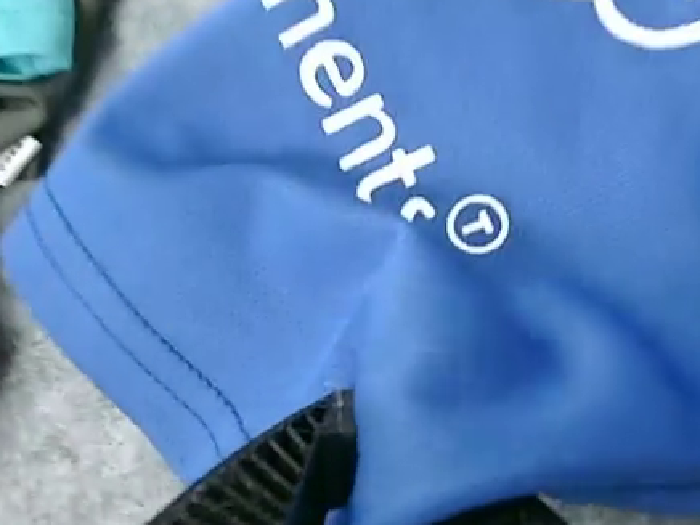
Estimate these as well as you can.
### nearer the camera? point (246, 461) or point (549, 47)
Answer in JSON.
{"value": "point (246, 461)"}

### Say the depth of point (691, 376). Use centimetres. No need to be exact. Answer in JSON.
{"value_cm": 11}

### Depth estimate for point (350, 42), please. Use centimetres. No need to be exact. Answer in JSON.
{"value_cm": 13}

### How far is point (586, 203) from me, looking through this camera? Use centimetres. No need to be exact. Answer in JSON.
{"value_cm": 12}

